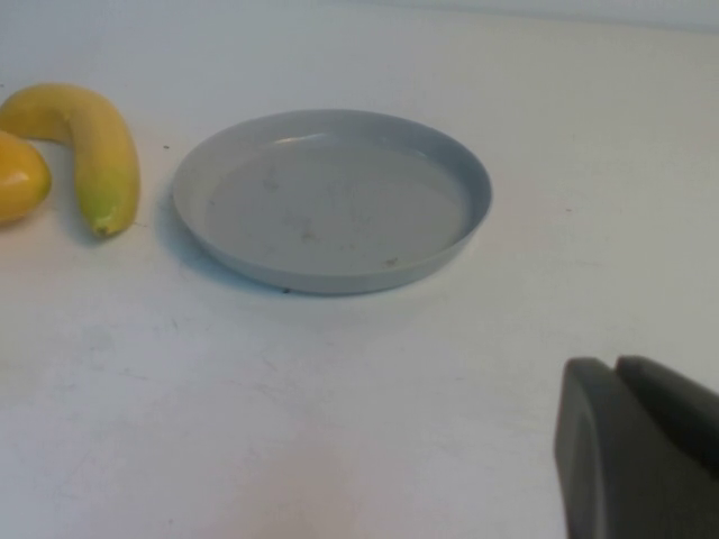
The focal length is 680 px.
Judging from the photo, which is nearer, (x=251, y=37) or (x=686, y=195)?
(x=686, y=195)

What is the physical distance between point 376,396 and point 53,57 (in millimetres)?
473

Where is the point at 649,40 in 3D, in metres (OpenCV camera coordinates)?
(0.294, -0.245, 0.692)

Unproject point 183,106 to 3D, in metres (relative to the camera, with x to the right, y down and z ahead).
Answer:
(-0.136, -0.139, 0.536)

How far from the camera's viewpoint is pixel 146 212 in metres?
0.42

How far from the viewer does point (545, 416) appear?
304mm

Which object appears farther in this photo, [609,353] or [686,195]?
[686,195]

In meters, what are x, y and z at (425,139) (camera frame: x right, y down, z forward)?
(0.047, -0.100, 0.469)

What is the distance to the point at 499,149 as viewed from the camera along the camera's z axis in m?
0.50

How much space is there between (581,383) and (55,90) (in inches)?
17.36

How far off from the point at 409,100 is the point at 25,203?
0.31 m

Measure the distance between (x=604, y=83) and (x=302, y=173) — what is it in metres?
0.31

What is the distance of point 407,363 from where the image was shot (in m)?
0.33

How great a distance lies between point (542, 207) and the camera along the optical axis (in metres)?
0.44

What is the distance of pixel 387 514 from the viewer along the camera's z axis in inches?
10.36

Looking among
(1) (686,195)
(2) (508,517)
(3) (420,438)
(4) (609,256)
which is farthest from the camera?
(1) (686,195)

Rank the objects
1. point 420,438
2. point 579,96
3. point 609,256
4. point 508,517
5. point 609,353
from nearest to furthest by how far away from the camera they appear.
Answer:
point 508,517 < point 420,438 < point 609,353 < point 609,256 < point 579,96

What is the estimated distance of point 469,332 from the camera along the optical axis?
34.4cm

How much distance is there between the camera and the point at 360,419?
0.30 meters

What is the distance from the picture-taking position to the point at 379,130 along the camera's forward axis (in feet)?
1.58

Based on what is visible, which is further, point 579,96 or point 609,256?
point 579,96

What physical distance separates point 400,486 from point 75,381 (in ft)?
0.51

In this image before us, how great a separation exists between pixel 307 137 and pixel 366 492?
0.28 meters
